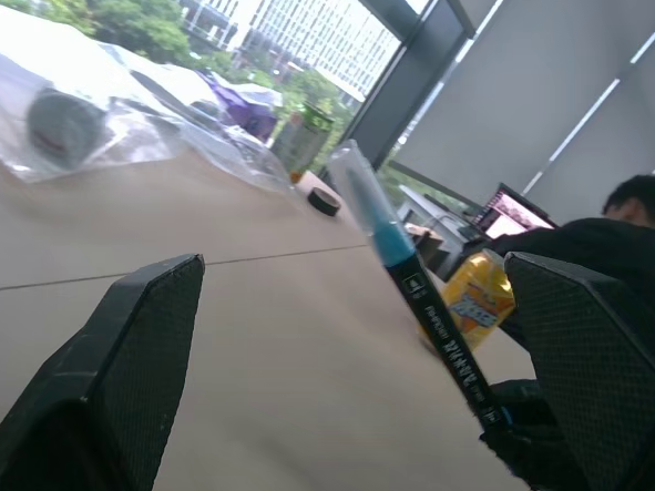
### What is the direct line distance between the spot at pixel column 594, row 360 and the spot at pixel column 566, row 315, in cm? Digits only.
1

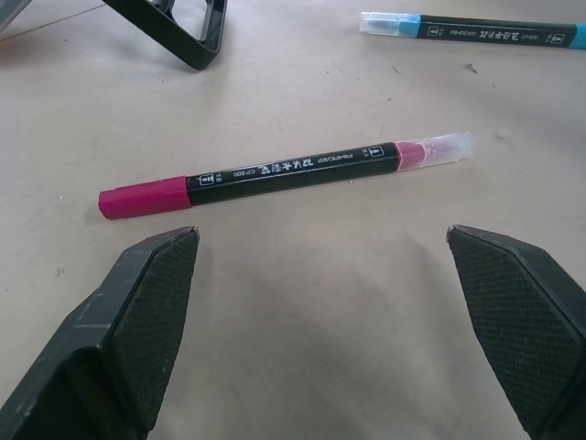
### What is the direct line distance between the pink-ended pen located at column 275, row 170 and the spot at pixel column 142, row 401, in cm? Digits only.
8

